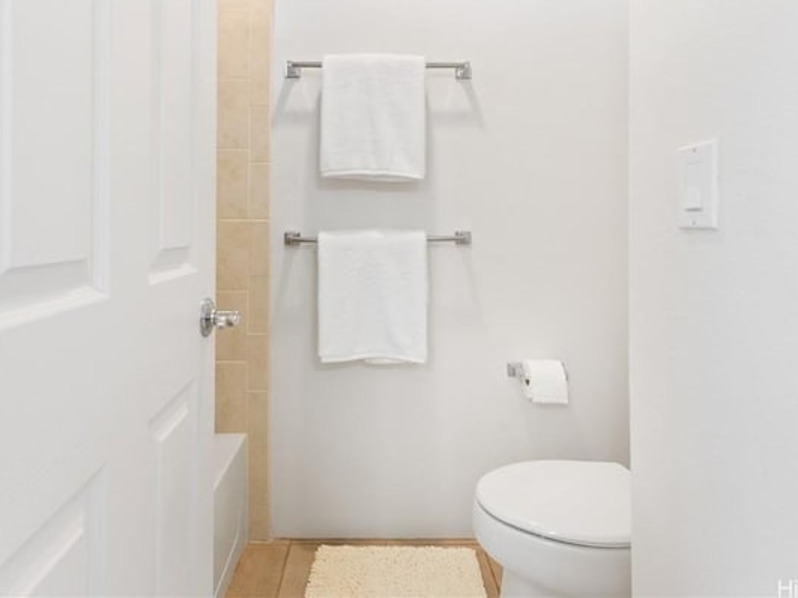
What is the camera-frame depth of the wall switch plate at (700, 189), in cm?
70.8
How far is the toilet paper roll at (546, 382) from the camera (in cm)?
179.7
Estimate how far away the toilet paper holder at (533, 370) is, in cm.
189.2
